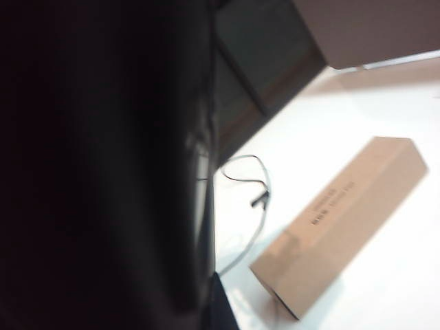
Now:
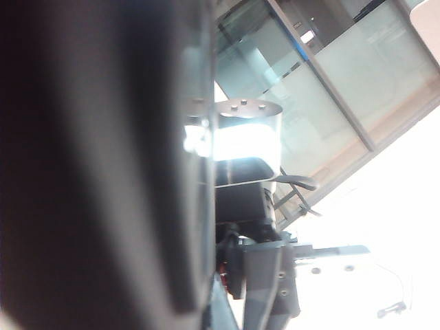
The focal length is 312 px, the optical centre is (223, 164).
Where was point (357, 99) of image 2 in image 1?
[252, 66]
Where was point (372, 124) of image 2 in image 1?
[265, 91]
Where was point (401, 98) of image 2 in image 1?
[289, 66]
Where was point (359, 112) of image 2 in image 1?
[254, 79]
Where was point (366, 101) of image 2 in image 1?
[259, 68]
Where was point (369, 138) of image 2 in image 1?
[263, 103]
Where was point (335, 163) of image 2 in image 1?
[235, 129]
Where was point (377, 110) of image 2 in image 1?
[269, 77]
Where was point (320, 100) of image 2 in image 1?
[218, 67]
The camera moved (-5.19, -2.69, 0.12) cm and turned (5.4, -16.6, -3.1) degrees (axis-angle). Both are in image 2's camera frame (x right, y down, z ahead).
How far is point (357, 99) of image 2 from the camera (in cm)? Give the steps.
In image 1: (252, 66)
Lens distortion: small
Corrected for the turn = (252, 66) rotated by (-5.4, 16.6, 3.1) degrees = (351, 96)
Shift in x = 351 − 357 = -6 px, too small to triangulate
Estimated depth ≈ 291.0 cm
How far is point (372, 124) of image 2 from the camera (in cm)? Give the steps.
In image 1: (265, 91)
Lens distortion: small
Corrected for the turn = (265, 91) rotated by (-5.4, 16.6, 3.1) degrees = (365, 122)
Shift in x = 365 − 372 = -7 px, too small to triangulate
Estimated depth ≈ 291.9 cm
